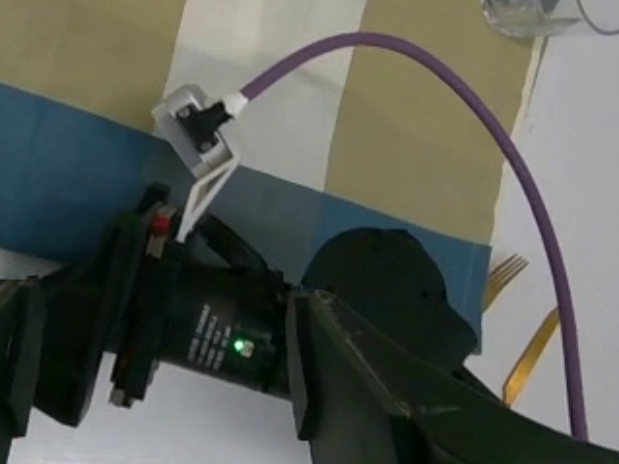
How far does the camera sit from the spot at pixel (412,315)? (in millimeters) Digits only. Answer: 313
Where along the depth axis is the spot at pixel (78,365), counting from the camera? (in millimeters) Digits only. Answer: 341
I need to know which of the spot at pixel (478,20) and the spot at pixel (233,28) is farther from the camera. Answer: spot at pixel (478,20)
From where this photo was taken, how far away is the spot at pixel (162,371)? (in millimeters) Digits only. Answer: 488
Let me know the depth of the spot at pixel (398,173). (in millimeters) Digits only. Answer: 588
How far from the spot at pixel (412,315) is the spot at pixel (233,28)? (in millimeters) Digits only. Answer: 254
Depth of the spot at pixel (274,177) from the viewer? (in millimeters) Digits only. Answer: 519
